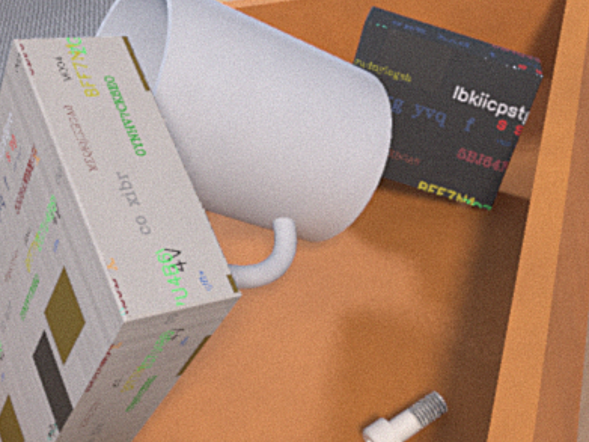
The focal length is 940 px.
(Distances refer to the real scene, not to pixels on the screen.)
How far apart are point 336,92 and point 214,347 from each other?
139 millimetres

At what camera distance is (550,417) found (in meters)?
0.291

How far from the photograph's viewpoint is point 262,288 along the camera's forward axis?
48.0cm

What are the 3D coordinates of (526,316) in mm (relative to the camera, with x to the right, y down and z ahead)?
(76, 31, 302)

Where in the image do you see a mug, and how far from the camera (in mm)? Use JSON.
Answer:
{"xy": [256, 116], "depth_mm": 375}

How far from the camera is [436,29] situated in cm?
45.6

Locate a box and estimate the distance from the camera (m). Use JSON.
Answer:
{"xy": [448, 104], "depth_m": 0.449}

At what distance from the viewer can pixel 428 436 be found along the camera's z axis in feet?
1.205

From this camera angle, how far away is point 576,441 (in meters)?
0.345

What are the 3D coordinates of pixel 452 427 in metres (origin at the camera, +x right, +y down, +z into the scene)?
(0.063, 0.083, 0.367)

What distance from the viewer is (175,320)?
263 mm

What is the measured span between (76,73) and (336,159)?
14.1 cm

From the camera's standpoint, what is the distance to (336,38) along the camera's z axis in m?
0.599

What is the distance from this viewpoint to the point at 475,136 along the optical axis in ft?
1.486

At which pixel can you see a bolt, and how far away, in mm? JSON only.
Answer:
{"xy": [402, 427], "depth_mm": 360}
